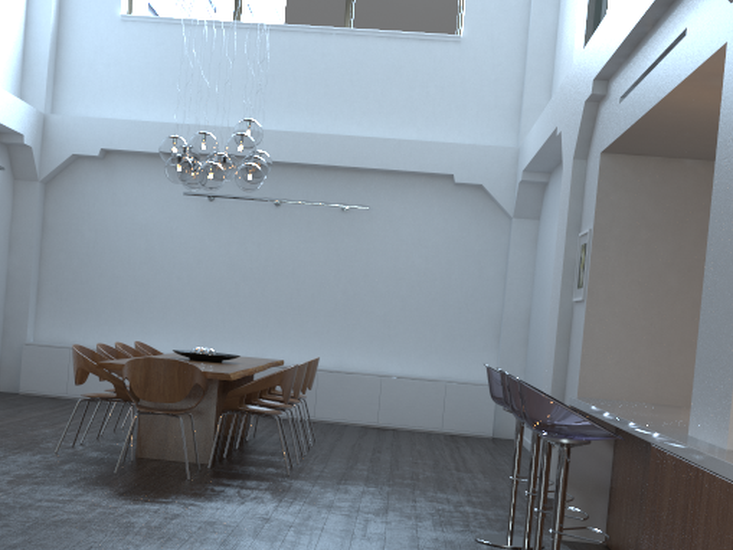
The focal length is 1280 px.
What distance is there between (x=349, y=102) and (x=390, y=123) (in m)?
0.55

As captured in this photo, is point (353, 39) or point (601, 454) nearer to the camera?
point (601, 454)

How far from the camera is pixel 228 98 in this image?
15.4 m

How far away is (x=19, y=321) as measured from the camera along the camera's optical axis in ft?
49.4

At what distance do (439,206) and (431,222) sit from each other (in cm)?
21

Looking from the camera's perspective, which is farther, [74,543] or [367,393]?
[367,393]

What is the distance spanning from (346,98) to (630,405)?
346 inches

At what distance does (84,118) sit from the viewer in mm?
15125

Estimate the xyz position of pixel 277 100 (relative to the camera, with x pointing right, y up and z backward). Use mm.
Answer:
(-1072, 2077, -15370)

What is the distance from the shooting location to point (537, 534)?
6064 millimetres

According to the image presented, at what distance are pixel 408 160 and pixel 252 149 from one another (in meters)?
5.31

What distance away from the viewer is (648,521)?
198 inches

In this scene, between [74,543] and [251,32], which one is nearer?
[74,543]

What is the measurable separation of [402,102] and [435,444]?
170 inches

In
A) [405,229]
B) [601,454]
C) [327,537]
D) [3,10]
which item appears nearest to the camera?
[327,537]

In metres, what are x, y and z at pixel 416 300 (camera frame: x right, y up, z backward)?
(0.59, -0.30, -15.23)

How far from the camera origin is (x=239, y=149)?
982 centimetres

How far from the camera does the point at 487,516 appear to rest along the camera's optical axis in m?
8.35

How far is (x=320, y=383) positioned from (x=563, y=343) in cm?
550

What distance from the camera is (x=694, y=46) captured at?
625 centimetres

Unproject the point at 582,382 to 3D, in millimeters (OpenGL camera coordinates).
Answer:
(1497, -751, -8986)

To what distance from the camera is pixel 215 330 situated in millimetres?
15284

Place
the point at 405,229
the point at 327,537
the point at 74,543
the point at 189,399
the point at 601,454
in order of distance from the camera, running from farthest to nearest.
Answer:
the point at 405,229 → the point at 189,399 → the point at 601,454 → the point at 327,537 → the point at 74,543
